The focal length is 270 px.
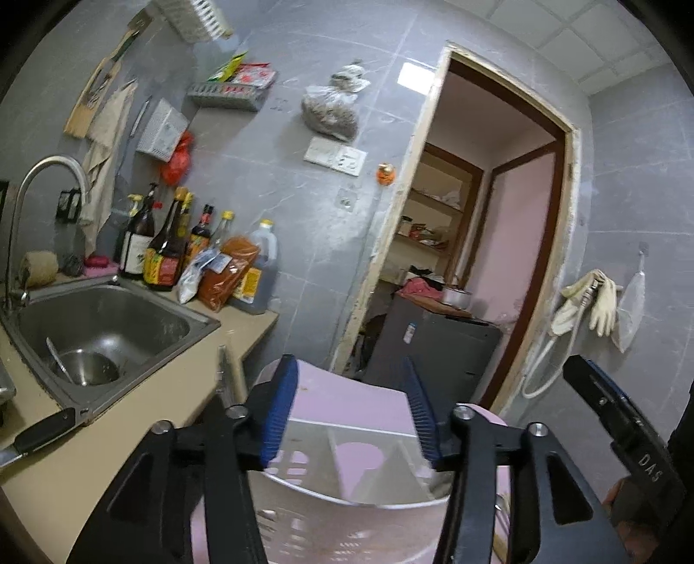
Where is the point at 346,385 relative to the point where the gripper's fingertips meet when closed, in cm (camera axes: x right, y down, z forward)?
(-0.3, 13.5, 33.8)

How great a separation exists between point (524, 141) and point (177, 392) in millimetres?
2219

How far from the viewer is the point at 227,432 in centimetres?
6.5

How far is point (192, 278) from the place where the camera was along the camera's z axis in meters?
0.58

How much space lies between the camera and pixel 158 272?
1.740 feet

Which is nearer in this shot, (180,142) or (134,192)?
(134,192)

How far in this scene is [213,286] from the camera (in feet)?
1.98

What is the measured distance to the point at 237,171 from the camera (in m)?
0.71

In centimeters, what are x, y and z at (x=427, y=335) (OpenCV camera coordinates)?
(37.1, 19.8, 119.6)

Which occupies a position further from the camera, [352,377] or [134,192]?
[352,377]

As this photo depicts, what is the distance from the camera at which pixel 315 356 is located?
81.4 centimetres

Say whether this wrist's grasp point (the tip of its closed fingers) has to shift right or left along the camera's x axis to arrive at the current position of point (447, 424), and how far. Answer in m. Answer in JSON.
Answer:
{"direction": "right", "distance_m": 0.032}

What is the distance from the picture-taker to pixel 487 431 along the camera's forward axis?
0.07 meters

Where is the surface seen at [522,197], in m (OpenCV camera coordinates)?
(1.122, -0.614, 1.365)

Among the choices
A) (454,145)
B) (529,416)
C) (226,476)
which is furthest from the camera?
(454,145)

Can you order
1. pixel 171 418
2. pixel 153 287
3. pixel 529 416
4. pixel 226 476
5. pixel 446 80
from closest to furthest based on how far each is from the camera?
pixel 226 476 → pixel 171 418 → pixel 153 287 → pixel 529 416 → pixel 446 80

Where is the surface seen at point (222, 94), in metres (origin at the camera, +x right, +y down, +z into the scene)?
(-0.376, -0.593, 0.565)

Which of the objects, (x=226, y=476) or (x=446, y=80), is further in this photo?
(x=446, y=80)

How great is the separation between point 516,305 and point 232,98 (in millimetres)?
1551

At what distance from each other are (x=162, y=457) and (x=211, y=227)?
80.7cm

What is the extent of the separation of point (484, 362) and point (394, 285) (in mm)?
984

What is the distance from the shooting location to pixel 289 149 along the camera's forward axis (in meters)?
0.71

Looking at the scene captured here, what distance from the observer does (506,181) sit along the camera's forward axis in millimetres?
1599

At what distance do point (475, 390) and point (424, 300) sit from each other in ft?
1.94

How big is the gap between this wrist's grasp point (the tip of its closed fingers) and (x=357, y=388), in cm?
37.4

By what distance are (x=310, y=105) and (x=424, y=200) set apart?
5.378 feet

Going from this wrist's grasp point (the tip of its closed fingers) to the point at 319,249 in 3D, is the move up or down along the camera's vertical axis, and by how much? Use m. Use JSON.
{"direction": "up", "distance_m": 0.160}
